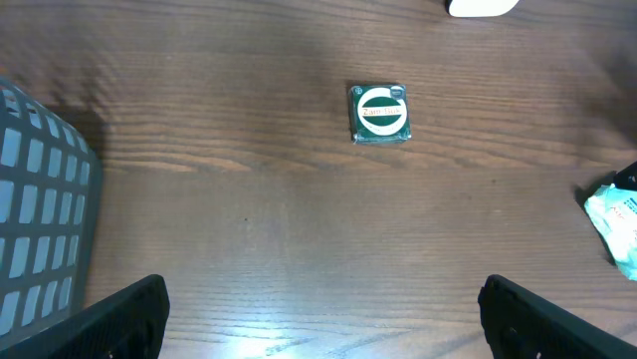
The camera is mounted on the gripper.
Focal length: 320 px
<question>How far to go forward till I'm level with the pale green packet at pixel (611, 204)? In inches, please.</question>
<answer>Looks like 9.7 in.</answer>
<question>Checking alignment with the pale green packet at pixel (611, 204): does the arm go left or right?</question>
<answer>Right, that's it.</answer>
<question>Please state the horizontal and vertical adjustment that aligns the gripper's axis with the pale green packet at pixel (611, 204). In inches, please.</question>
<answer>Move the gripper 13.1 in right and 4.5 in down.</answer>
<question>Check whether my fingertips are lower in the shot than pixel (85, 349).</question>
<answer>No.</answer>
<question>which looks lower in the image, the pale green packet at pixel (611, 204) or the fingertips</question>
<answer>The fingertips are lower in the image.</answer>
